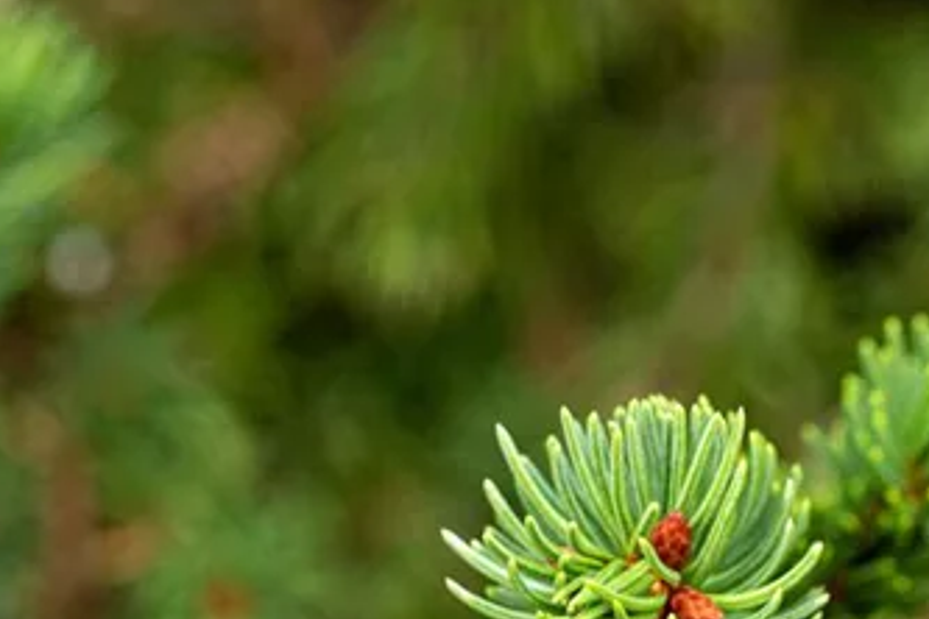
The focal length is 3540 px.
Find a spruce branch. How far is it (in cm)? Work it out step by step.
Location: (651, 559)
Opposite edges: (444, 533), (827, 600)
Apparent size = sqrt((827 - 444)**2 + (600 - 533)**2) = 389 px
Real size ~ 2.5 cm
Depth = focal length * real size / apparent size = 3540 * 2.5 / 389 = 22.8 cm
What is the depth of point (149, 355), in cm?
37.9
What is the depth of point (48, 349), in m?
0.391
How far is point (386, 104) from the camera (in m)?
0.385
